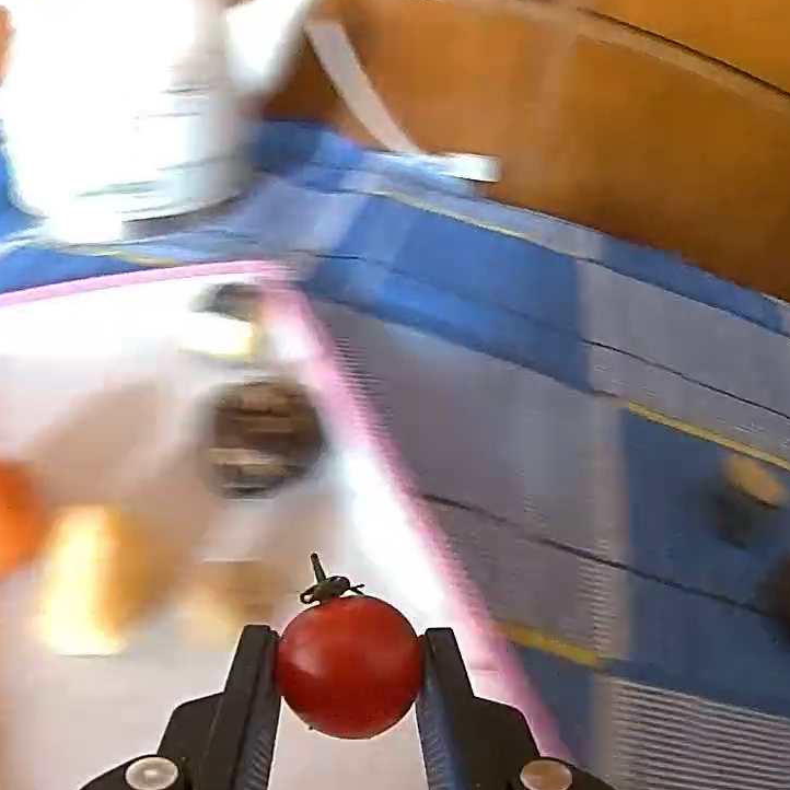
[request] Jaw opening for the small red tomato at pixel (351, 652)?
[reply] 2.4 cm
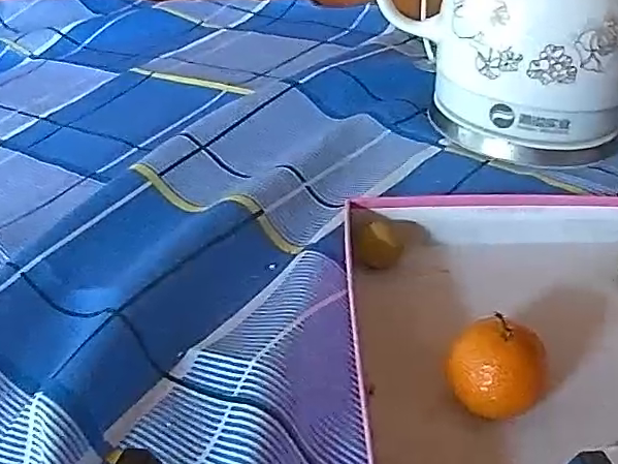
[request] Jaw opening for the tangerine at pixel (495, 365)?
[reply] 4.1 cm
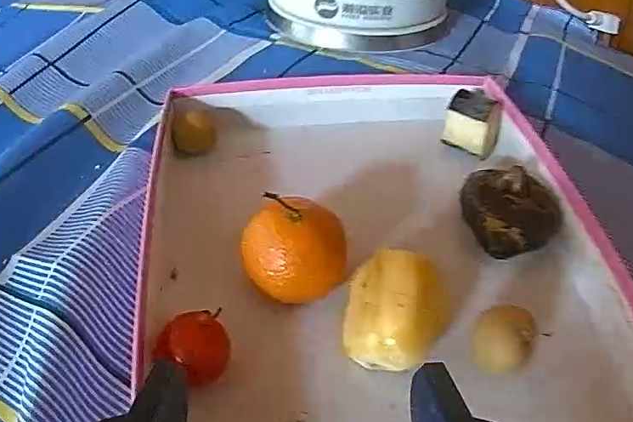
[request] Jaw opening for the yellow chunk at pixel (397, 304)?
[reply] 3.7 cm
